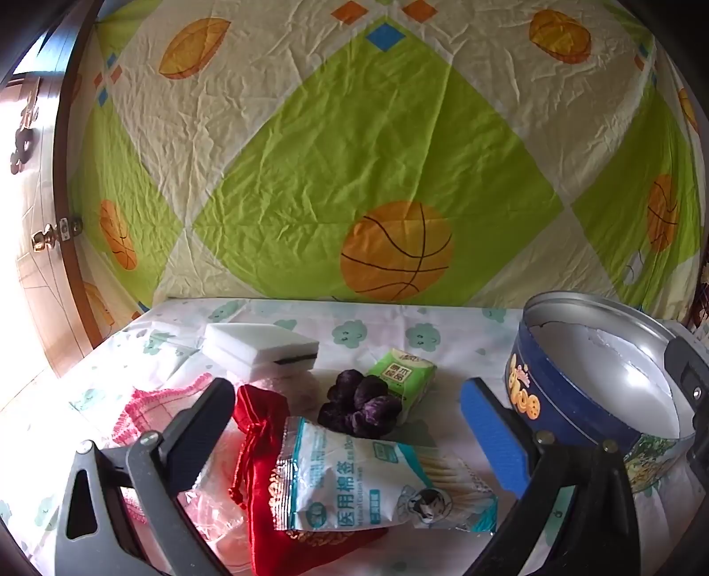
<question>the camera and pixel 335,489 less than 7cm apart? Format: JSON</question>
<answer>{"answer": false}</answer>
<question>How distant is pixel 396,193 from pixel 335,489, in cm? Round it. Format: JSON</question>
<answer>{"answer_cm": 30}</answer>
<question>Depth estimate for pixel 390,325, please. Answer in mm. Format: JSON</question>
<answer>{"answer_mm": 354}</answer>
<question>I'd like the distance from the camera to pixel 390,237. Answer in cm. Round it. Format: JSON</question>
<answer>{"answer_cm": 33}</answer>
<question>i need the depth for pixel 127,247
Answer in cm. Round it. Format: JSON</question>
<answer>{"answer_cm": 42}</answer>
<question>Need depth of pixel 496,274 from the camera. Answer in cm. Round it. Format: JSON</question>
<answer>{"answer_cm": 35}</answer>
